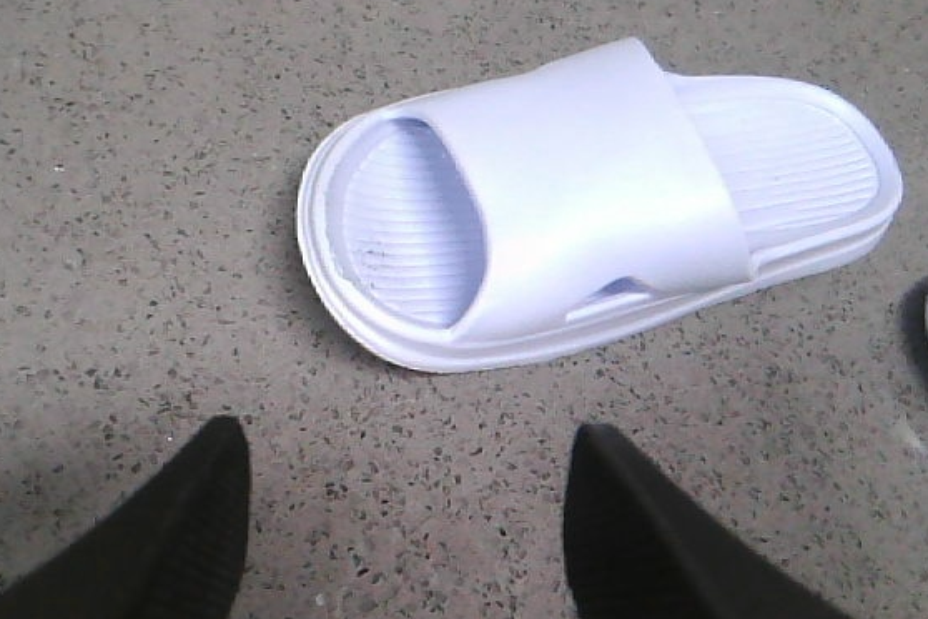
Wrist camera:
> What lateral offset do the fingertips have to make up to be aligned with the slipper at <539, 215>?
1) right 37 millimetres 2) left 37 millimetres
1
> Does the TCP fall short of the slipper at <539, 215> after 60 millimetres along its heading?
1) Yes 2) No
1
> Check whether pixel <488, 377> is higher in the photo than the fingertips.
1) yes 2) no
1
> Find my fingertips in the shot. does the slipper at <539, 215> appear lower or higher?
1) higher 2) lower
1
